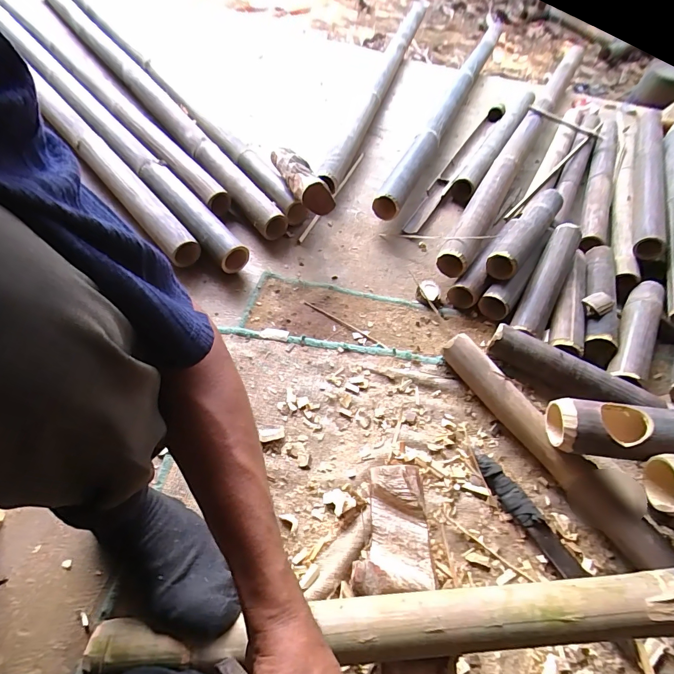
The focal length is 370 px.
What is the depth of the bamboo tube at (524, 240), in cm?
74.9
